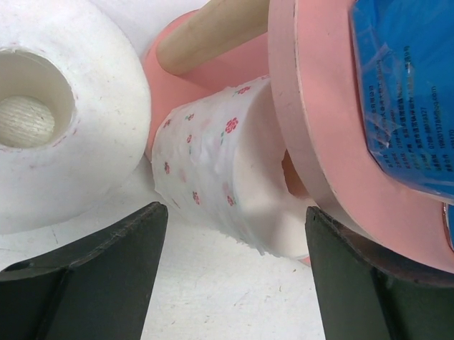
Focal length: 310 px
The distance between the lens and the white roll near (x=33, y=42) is 126 mm.
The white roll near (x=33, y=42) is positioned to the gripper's left.
